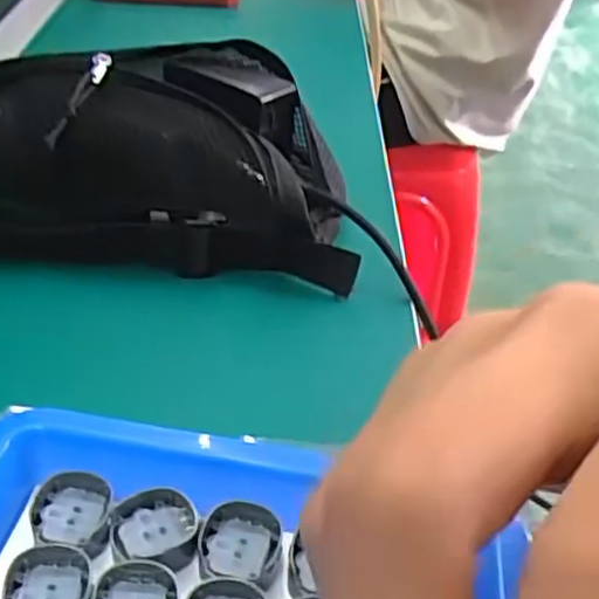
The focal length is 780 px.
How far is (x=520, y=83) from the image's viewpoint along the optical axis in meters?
1.06

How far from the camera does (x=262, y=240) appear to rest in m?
0.41

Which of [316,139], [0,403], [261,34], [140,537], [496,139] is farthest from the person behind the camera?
[496,139]

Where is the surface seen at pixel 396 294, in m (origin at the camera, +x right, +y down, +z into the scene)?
(0.051, -0.002, 0.421)

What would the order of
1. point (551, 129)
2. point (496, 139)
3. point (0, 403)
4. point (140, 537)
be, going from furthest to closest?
point (551, 129) → point (496, 139) → point (0, 403) → point (140, 537)

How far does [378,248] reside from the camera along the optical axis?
1.391 ft

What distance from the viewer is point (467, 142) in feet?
3.73

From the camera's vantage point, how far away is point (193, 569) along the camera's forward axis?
235 millimetres

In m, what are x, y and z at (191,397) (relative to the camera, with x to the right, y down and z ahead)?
(-0.058, 0.053, 0.413)

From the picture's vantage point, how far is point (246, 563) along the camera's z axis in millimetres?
234

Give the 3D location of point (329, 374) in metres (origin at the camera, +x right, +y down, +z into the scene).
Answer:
(0.016, 0.041, 0.418)

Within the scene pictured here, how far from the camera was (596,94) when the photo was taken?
235.4 cm

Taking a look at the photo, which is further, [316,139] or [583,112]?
[583,112]

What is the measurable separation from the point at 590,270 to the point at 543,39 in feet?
2.55

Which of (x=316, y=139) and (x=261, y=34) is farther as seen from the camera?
(x=261, y=34)

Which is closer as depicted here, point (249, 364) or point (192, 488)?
point (192, 488)

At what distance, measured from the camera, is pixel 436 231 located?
120.5 cm

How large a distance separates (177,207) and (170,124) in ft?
0.16

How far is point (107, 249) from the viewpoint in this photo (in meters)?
0.40

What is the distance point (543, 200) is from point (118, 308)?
1674 mm

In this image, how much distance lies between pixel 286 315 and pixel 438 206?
0.81 metres

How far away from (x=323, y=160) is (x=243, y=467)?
24.7 cm

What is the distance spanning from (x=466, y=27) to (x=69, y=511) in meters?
0.96
